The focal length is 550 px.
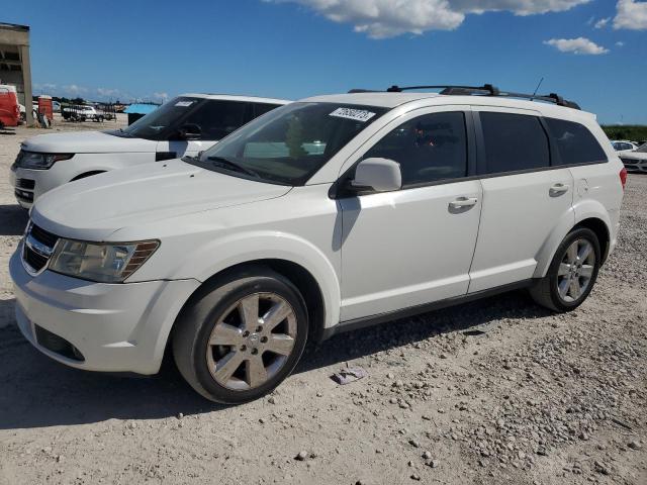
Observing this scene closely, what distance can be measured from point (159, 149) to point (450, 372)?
178 inches

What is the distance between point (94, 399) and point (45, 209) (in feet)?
3.64

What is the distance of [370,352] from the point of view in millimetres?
3949

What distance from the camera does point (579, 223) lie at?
4.71 metres

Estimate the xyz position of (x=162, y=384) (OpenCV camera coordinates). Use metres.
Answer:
(-0.97, 0.85, 3.31)

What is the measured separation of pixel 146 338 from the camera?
9.08 ft

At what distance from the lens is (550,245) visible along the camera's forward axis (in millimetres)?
4438

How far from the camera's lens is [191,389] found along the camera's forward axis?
327 centimetres

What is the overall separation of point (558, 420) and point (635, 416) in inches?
20.5

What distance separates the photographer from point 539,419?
3.19 m

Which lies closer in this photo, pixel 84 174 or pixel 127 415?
pixel 127 415

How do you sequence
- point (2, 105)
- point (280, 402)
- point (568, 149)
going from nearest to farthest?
1. point (280, 402)
2. point (568, 149)
3. point (2, 105)

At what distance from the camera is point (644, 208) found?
12.2m

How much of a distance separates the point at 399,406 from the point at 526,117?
2.54 metres

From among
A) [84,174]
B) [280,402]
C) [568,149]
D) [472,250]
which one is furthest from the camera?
[84,174]

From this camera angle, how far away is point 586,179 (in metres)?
4.62

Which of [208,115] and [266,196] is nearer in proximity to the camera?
[266,196]

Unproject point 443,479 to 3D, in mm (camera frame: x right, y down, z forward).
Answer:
(573, 1134, 2643)

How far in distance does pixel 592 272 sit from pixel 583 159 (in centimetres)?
102

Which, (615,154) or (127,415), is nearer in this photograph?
(127,415)

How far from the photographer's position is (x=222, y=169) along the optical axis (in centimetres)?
364

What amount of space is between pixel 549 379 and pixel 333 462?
177 cm

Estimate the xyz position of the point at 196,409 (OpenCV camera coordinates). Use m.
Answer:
(-0.71, 0.93, 3.08)
